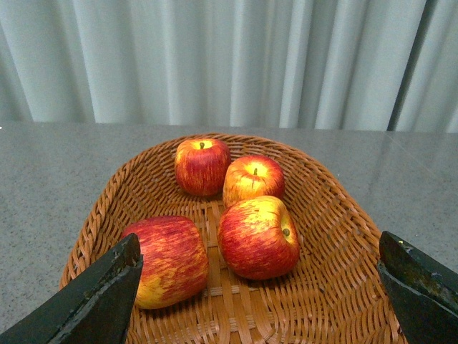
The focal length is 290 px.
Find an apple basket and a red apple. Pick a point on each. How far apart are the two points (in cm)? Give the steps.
Apple basket: pixel (331, 300), depth: about 23.0 cm
Red apple: pixel (202, 159), depth: about 31.7 cm
Gap in the image plane: about 16.3 cm
Depth gap = 31.7 - 23.0 = 8.7 cm
Total distance = sqrt(gap in the image plane^2 + depth gap^2) = sqrt(16.3^2 + 8.7^2) = 18.5 cm
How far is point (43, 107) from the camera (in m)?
0.607
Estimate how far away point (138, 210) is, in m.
0.305
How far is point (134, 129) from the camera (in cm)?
59.2
